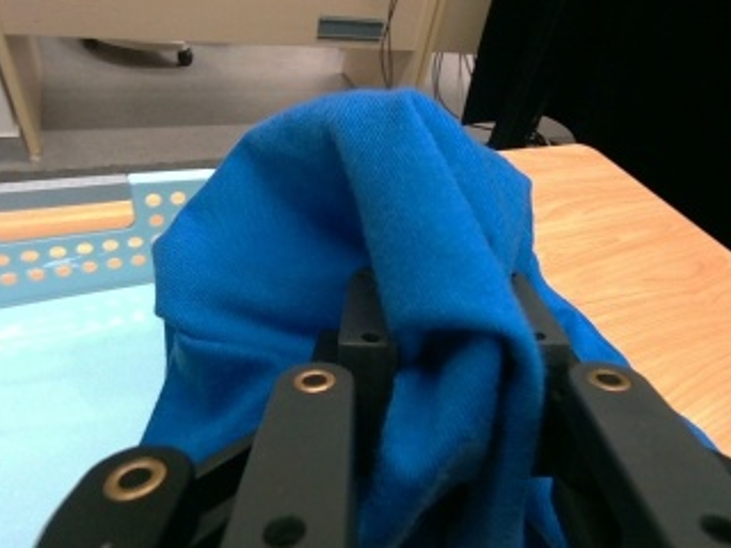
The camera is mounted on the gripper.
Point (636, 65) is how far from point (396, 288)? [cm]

My estimate is 146.0 cm.

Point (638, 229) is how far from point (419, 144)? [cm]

My estimate is 54.0 cm.

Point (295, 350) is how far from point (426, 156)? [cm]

My estimate is 5.1 cm.

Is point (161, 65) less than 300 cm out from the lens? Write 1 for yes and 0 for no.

1

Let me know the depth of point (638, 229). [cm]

53.9 cm, roughly.

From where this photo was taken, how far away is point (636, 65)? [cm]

I'd estimate 124.8 cm.

